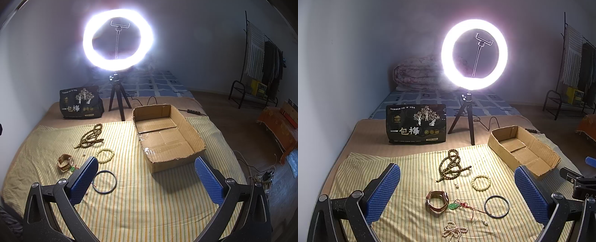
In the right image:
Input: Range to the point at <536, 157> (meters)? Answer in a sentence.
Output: The camera is separated from the point at <536, 157> by 0.456 m.
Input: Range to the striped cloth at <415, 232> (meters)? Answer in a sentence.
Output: The camera is separated from the striped cloth at <415, 232> by 0.237 m.
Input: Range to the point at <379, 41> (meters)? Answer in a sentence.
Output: The camera is separated from the point at <379, 41> by 0.820 m.
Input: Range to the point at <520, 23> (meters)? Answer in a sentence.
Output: The camera is separated from the point at <520, 23> by 1.405 m.
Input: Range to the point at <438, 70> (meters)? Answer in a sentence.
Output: The camera is separated from the point at <438, 70> by 1.204 m.
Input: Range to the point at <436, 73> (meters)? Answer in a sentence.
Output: The camera is separated from the point at <436, 73> by 1.215 m.
